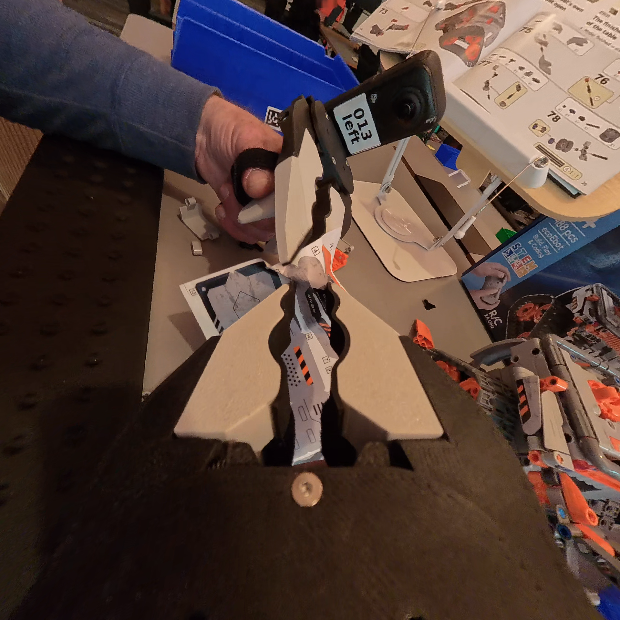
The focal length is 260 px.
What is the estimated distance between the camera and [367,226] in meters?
0.41

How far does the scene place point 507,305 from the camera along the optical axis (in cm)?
35.9

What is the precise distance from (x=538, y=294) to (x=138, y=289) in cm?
43.9

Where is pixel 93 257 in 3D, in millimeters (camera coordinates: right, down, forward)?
(-162, -39, 195)

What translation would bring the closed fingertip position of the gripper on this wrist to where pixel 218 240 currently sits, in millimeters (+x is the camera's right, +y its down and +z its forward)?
(-98, -59, 126)

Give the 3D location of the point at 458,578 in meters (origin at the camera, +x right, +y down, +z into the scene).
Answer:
(0.023, 0.041, 0.040)

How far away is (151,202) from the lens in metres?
0.25

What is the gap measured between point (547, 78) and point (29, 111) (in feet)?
1.60

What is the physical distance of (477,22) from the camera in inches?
11.20

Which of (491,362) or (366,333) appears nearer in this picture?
(366,333)

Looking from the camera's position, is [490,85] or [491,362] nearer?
[491,362]

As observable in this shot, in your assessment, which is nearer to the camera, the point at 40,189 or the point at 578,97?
the point at 40,189

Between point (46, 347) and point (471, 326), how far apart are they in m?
0.45

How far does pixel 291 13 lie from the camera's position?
12.233 ft

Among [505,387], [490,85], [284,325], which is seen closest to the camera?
[284,325]

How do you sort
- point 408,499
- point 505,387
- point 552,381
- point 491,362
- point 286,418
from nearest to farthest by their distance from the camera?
point 408,499 → point 286,418 → point 552,381 → point 505,387 → point 491,362

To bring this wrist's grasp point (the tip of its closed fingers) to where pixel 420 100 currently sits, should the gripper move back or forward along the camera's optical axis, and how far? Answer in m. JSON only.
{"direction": "forward", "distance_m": 0.029}

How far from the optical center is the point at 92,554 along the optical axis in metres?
0.04

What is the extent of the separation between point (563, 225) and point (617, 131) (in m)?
0.10

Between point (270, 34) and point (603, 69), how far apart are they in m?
0.50

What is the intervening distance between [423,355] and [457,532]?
5.0cm

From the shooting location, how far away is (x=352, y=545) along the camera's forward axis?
43 mm

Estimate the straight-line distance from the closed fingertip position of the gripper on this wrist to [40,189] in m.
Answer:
0.24

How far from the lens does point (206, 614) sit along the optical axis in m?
0.04

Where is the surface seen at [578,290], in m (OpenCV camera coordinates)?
(0.305, -0.022, 0.296)

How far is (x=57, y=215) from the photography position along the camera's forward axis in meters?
0.20

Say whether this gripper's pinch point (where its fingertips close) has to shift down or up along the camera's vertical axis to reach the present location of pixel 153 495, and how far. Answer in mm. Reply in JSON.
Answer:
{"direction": "down", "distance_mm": 50}
